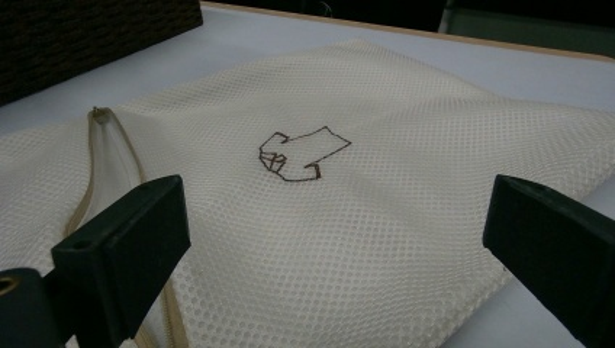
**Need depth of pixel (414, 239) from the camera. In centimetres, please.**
16.8 cm

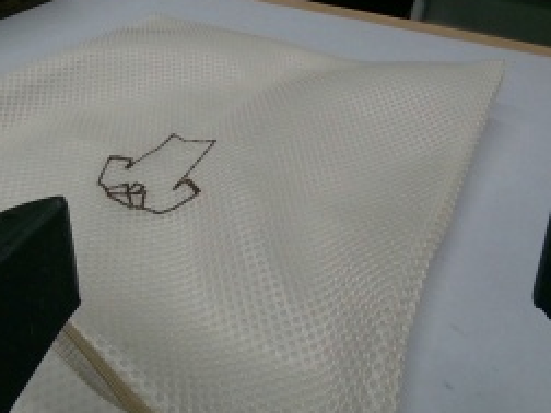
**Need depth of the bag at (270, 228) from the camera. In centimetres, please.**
22.0 cm

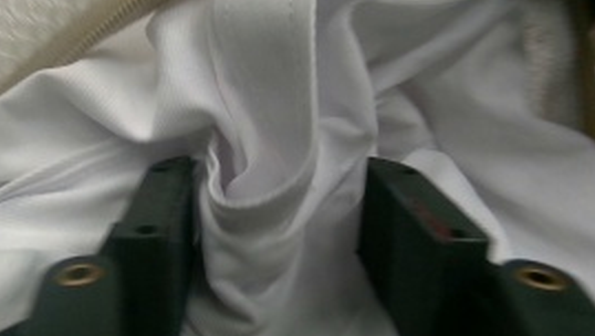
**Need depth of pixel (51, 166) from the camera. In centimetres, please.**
9.0 cm

